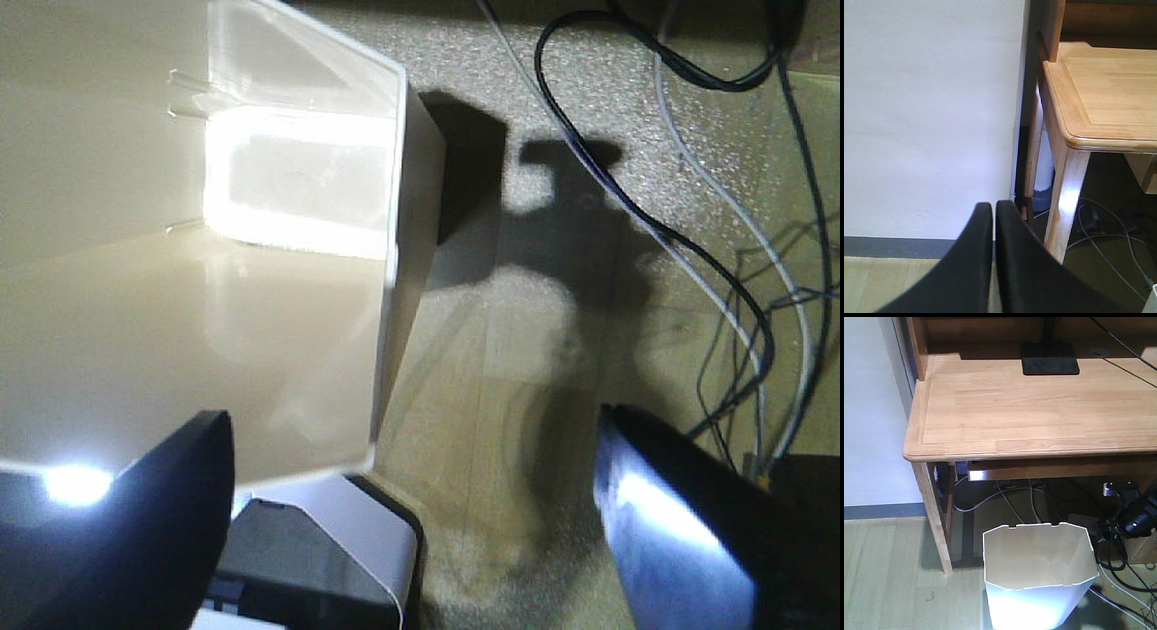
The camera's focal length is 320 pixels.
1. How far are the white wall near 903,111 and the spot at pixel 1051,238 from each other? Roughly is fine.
approx. 46 cm
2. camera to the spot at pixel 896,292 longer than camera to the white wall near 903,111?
yes
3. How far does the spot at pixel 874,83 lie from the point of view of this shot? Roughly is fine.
approx. 75 cm
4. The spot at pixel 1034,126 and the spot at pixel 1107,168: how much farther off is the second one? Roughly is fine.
approx. 57 cm
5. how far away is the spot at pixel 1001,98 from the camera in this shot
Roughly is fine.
approx. 77 cm
